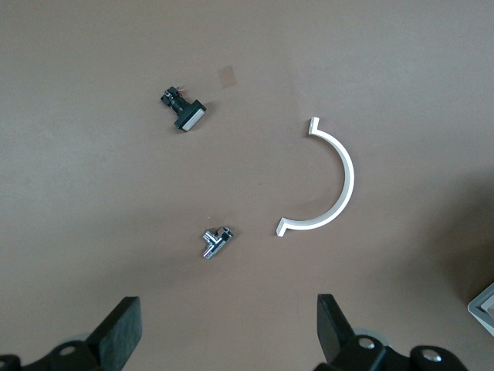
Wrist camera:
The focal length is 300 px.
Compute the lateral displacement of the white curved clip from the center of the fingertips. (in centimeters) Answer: right 6.8 cm
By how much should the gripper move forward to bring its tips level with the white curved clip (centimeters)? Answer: 31.3 cm
